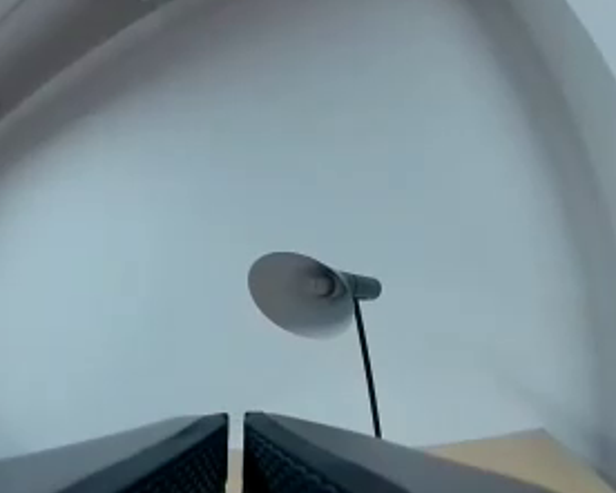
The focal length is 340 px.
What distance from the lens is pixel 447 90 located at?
0.97 m

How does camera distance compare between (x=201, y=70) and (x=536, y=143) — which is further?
(x=201, y=70)

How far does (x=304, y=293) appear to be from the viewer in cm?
48.4

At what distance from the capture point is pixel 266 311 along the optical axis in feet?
1.55

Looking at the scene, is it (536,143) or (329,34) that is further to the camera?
(329,34)

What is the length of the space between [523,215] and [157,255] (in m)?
1.16

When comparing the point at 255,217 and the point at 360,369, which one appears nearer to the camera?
the point at 360,369

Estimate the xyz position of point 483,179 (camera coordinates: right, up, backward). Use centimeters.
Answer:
(49.3, 18.6, -91.3)

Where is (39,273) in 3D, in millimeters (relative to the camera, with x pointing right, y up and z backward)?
(-1264, -124, -1280)

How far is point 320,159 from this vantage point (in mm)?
1036

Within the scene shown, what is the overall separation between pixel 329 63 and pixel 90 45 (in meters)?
1.25

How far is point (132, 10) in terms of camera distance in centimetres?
129.0

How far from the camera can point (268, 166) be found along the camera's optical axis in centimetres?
107.4

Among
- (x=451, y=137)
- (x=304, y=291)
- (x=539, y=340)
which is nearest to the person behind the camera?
(x=304, y=291)

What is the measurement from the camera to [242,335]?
1.00m

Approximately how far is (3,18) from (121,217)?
1606mm

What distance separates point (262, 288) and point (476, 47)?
1.05 m

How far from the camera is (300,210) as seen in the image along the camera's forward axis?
1.03m

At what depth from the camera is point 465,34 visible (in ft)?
3.23

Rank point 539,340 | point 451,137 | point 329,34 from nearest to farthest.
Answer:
point 539,340
point 451,137
point 329,34

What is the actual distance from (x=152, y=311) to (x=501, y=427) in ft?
3.70

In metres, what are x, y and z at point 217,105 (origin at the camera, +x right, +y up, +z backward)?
(-0.320, 0.523, -1.159)

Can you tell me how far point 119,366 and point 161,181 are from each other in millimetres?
725
